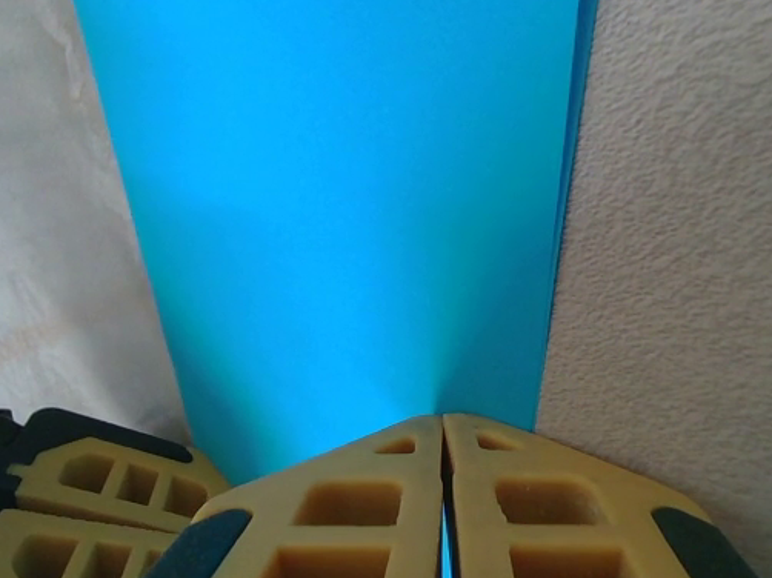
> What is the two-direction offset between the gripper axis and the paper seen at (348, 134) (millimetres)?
15 mm to the left / 46 mm up
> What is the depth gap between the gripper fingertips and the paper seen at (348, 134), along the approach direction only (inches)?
0.4 in
